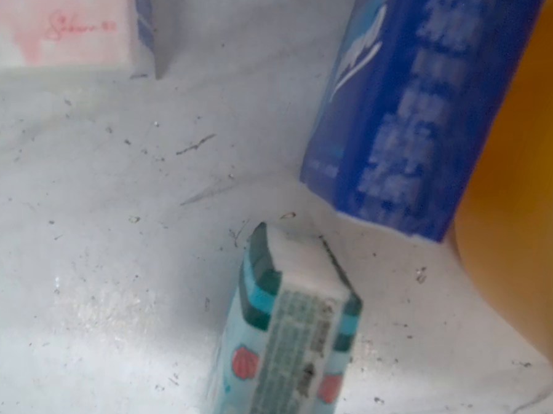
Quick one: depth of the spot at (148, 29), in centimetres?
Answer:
Somewhere near 11.7 centimetres.
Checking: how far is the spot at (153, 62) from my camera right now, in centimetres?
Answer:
I'd say 12.2 centimetres.
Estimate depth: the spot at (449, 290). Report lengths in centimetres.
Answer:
The camera is 13.9 centimetres from the spot at (449, 290).
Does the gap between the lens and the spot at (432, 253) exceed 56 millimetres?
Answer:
Yes
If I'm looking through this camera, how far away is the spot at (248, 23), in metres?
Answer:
The depth is 0.127 metres.
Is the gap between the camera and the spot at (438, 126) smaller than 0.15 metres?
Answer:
Yes
